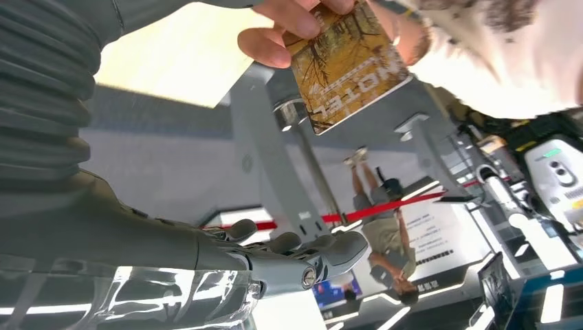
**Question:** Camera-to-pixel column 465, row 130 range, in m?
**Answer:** 1.87

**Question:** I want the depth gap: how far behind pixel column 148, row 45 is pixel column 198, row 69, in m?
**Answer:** 0.07

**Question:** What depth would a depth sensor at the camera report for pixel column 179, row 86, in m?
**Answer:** 0.52

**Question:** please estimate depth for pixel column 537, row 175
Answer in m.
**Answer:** 1.50

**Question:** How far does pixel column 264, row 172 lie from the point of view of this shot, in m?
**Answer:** 1.36

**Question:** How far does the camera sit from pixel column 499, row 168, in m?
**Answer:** 1.69

